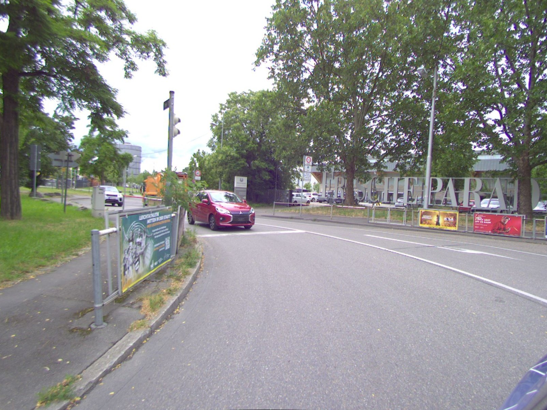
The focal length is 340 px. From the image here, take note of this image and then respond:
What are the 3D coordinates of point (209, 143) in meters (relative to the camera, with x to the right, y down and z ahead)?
(-7.73, -7.09, 40.49)

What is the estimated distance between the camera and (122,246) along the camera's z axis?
3911 millimetres

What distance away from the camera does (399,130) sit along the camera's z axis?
91.4 feet

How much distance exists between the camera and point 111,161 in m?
59.7

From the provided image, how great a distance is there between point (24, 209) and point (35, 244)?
286 inches

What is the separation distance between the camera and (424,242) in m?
10.4

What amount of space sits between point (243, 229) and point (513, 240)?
10208 millimetres

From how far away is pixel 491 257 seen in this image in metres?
8.23

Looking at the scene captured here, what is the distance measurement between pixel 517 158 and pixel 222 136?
26.6 meters

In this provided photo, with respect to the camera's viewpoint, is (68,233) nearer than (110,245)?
No

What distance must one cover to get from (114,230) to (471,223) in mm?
19337

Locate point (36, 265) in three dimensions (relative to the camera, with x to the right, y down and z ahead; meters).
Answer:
(-3.76, 0.93, 5.33)

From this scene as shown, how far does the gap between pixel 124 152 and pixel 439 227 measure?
55.6 meters

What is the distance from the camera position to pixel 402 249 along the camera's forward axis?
9.00m

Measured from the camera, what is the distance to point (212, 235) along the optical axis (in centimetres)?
1078

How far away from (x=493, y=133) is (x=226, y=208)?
16.9 metres

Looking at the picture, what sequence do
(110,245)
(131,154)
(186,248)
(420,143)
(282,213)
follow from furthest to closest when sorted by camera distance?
(131,154), (420,143), (282,213), (186,248), (110,245)

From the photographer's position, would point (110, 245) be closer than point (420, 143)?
Yes

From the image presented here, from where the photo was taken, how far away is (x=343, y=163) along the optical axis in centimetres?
2815

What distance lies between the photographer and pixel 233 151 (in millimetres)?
34547

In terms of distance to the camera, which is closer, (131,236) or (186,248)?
(131,236)

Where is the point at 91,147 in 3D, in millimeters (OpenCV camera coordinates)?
(-29782, -9123, 55012)

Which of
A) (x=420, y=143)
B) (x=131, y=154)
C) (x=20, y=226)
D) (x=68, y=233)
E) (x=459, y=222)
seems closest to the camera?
(x=68, y=233)
